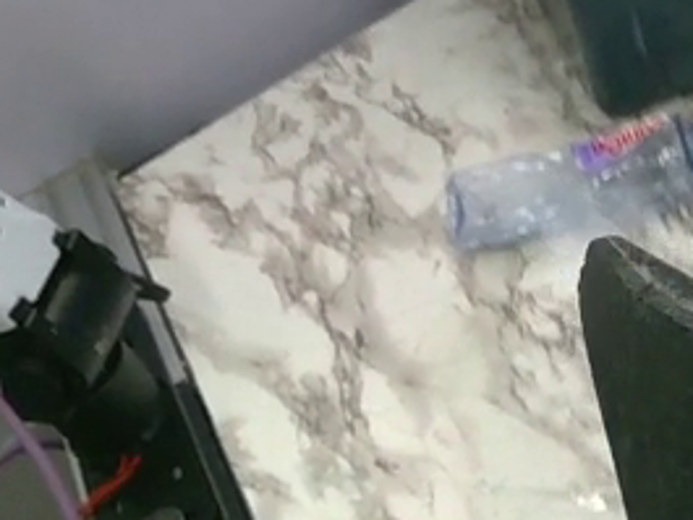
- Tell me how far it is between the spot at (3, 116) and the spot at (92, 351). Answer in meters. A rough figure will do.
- 0.34 m
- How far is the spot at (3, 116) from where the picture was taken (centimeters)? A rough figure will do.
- 81 cm
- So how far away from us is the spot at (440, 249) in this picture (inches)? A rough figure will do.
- 26 in
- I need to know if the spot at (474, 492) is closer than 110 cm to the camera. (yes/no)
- Yes
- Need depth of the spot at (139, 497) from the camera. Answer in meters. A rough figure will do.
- 0.61 m
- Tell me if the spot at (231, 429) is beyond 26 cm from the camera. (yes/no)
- Yes
